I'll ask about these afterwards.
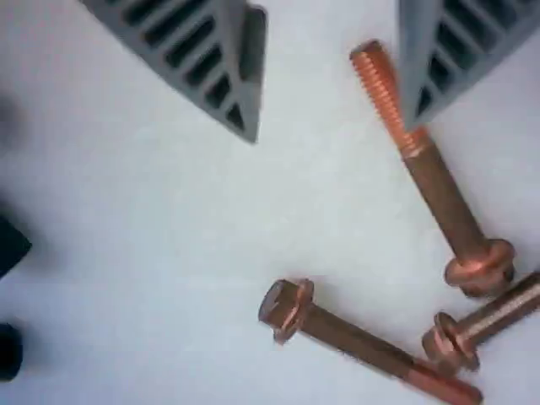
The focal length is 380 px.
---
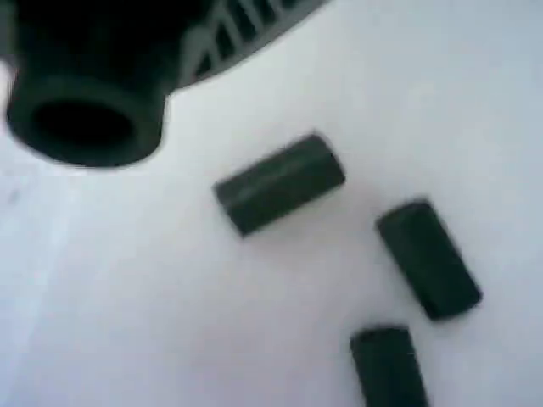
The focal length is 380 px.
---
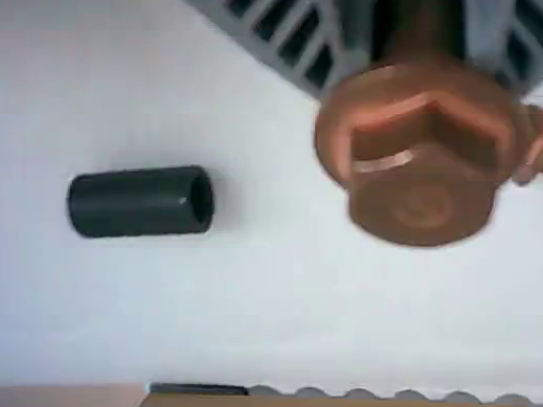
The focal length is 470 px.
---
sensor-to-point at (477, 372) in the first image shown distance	193 millimetres.
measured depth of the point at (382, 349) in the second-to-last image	232 millimetres.
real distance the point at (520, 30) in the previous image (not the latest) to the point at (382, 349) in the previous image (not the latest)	234 millimetres.
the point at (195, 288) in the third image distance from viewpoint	271 millimetres.
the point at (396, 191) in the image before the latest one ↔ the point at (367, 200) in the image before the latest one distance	20 millimetres.
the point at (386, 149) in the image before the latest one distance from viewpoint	259 millimetres.
